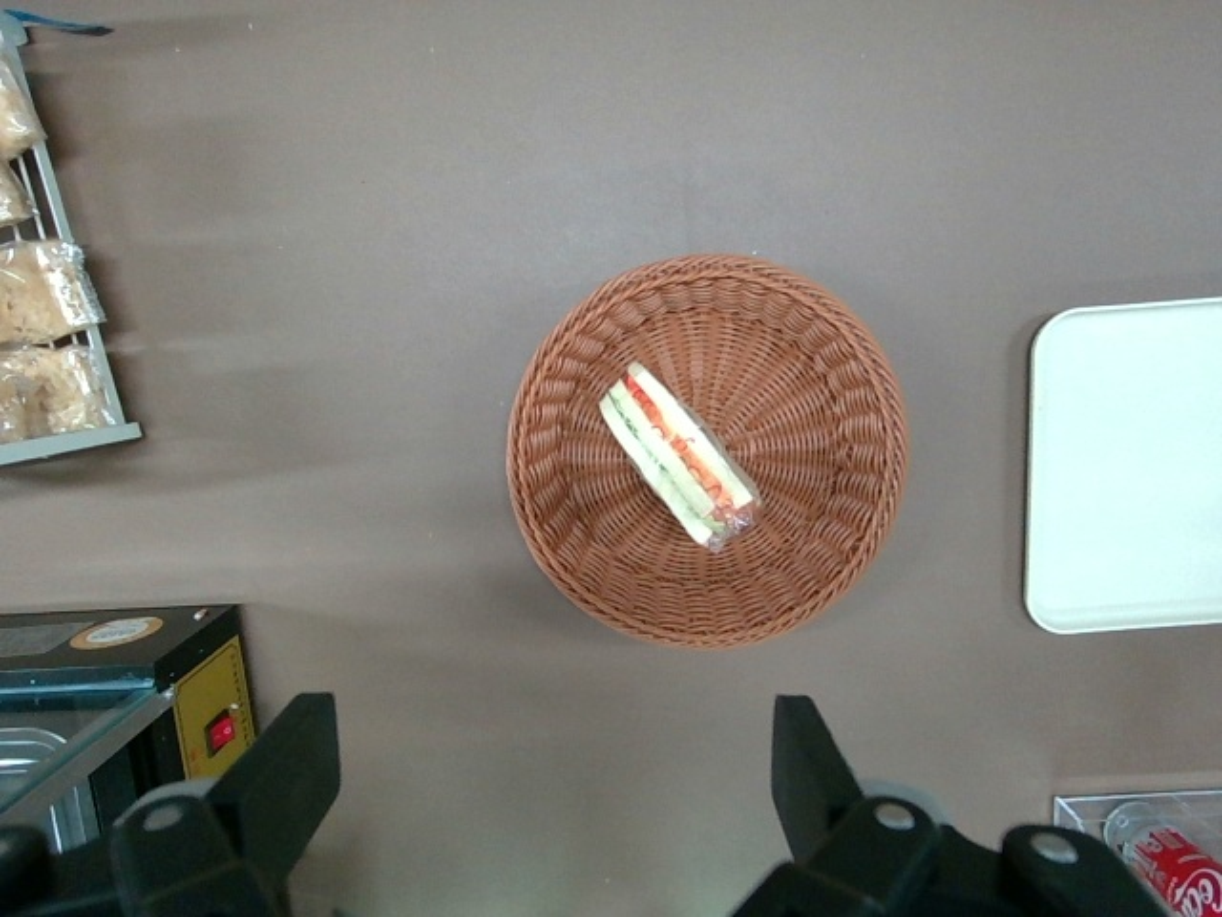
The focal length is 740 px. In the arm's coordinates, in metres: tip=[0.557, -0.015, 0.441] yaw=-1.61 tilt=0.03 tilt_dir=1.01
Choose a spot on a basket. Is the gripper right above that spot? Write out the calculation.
Basket: at (841, 554)
Where the gripper would land: (612, 453)
Offset right in the image ≈ 0.175 m
Offset up in the image ≈ -0.076 m
Image right, in the arm's axes = (cos(yaw), sin(yaw)) = (cos(-1.61), sin(-1.61)) = (-0.039, -0.999)
Image up, in the arm's axes = (-sin(yaw), cos(yaw)) = (0.999, -0.039)
Move = offset right × image right + offset up × image up = 0.175 × (-0.039, -0.999) + (-0.076) × (0.999, -0.039) = (-0.083, -0.172) m
Target = tip + move = (0.557, -0.015) + (-0.083, -0.172) = (0.474, -0.187) m
Distance to move = √((-0.083)² + (-0.172)²) = 0.191 m
Lined up (within 0.02 m)? 0.191 ≥ 0.02, so no
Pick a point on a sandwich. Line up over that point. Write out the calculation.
Sandwich: at (678, 455)
Where the gripper would land: (612, 453)
Offset right in the image ≈ 0.048 m
Offset up in the image ≈ 0.008 m
Image right, in the arm's axes = (cos(yaw), sin(yaw)) = (cos(-1.61), sin(-1.61)) = (-0.039, -0.999)
Image up, in the arm's axes = (-sin(yaw), cos(yaw)) = (0.999, -0.039)
Move = offset right × image right + offset up × image up = 0.048 × (-0.039, -0.999) + 0.008 × (0.999, -0.039) = (0.006, -0.048) m
Target = tip + move = (0.557, -0.015) + (0.006, -0.048) = (0.563, -0.063) m
Distance to move = √(0.006² + (-0.048)²) = 0.048 m
Lined up before the move (within 0.02 m)? 0.048 ≥ 0.02, so no
